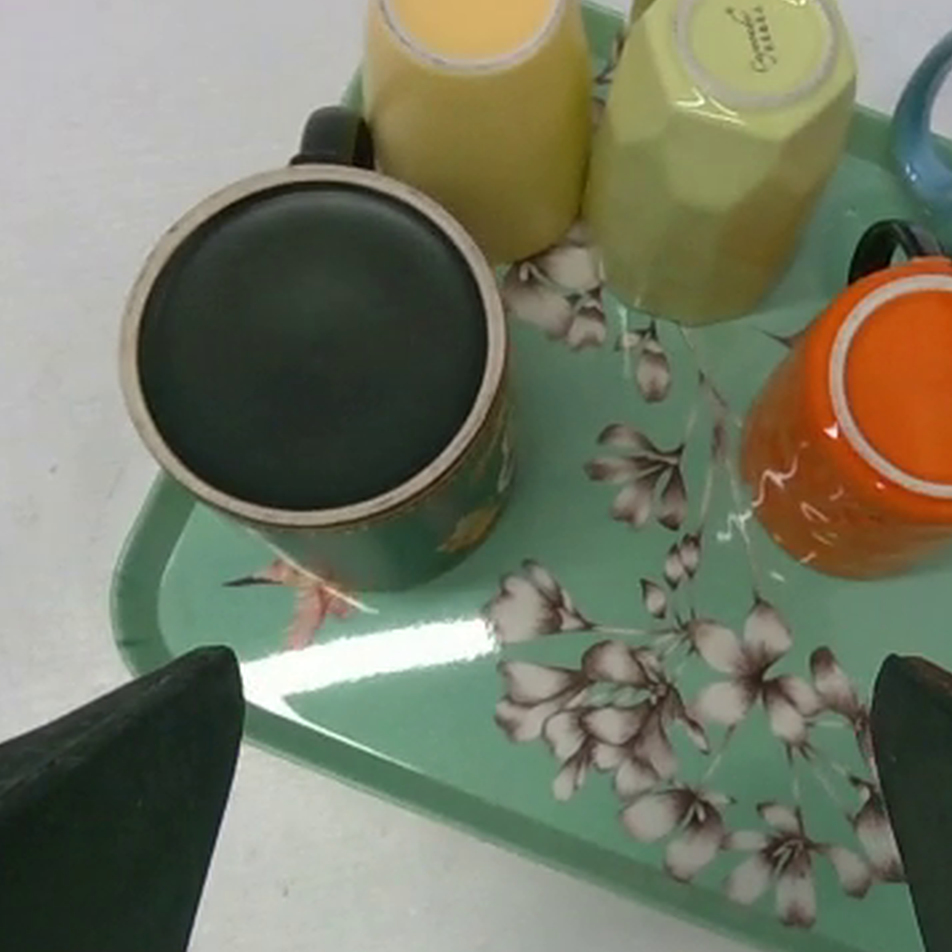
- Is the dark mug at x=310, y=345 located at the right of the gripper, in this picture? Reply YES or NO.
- NO
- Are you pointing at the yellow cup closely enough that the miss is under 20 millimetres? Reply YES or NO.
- NO
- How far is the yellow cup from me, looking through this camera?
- 303 millimetres
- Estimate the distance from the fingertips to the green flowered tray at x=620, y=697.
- 227 millimetres
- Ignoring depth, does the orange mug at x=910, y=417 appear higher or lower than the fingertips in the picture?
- higher
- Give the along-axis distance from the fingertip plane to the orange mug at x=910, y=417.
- 144 millimetres
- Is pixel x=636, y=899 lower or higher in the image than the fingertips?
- lower
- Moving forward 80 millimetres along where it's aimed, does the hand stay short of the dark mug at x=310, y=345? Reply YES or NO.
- YES
